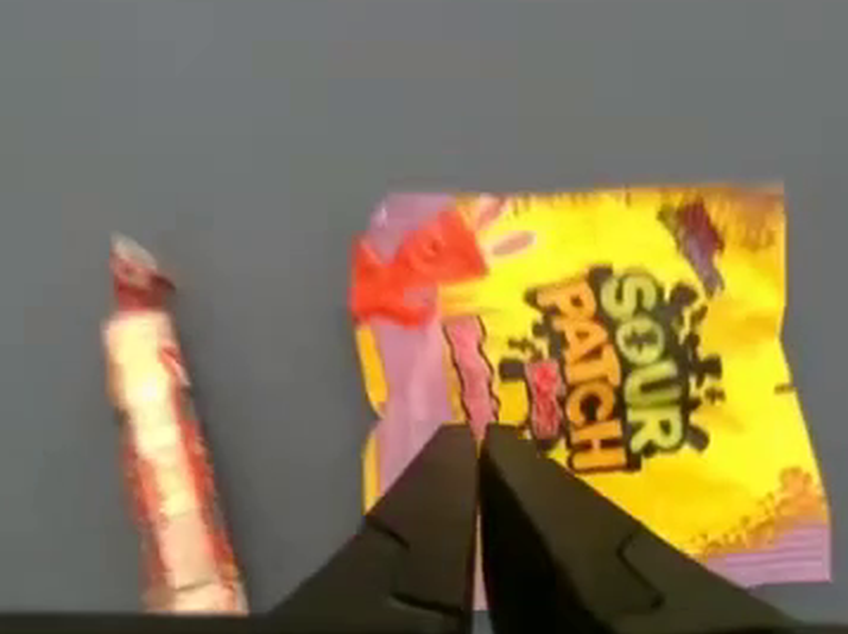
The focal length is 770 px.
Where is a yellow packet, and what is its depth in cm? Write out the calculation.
Pixel: (606, 383)
Edge pixels: (367, 396), (794, 385)
Size in pixels = √((794 − 367)² + (396 − 385)²) = 427 px
True size ≈ 7.6 cm
Depth = focal length × true size ÷ size in pixels = 770 × 7.6 ÷ 427 = 13.7 cm
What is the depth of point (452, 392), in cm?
13.6
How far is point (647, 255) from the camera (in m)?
0.138
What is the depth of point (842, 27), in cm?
15.8
